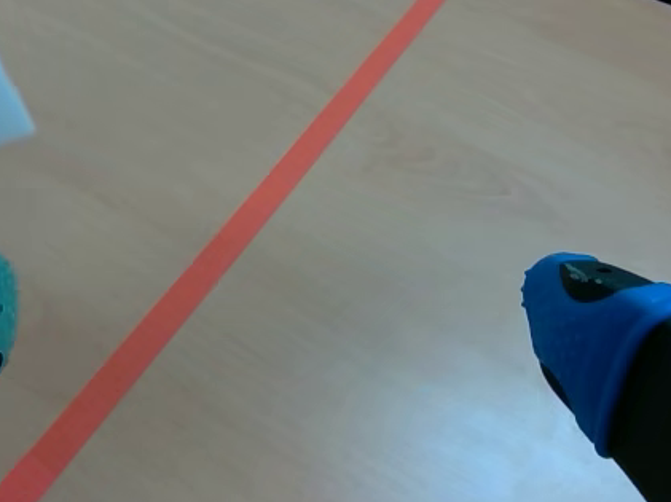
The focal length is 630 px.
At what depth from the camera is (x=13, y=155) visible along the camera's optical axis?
1.308ft

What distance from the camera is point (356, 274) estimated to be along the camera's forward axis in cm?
37.1

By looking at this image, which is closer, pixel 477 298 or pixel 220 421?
pixel 220 421

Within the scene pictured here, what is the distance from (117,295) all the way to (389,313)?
0.155 m

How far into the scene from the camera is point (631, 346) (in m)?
0.084

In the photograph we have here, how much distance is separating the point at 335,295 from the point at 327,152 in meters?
0.111

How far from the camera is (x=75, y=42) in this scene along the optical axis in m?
0.464

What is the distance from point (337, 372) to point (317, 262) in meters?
0.071

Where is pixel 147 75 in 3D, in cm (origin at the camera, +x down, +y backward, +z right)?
(-12.6, -44.9, -13.6)

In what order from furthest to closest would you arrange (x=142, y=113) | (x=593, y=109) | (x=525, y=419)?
(x=593, y=109)
(x=142, y=113)
(x=525, y=419)

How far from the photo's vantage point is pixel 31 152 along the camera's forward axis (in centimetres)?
40.2

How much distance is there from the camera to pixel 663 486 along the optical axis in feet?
0.264

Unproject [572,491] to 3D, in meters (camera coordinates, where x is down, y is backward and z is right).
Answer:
(0.122, -0.313, 0.120)

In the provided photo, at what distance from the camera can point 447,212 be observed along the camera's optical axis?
15.90 inches

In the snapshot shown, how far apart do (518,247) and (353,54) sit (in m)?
0.200

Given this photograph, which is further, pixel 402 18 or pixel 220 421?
pixel 402 18

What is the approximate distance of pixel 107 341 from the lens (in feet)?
1.094

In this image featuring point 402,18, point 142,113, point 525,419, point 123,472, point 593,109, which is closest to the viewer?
point 123,472

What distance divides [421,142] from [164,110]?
7.06 inches

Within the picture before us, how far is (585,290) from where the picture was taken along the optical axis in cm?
9.5

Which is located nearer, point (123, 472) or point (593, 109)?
point (123, 472)

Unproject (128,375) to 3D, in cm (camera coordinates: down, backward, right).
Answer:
(6.5, -32.4, -10.9)

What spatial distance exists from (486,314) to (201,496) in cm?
18.6
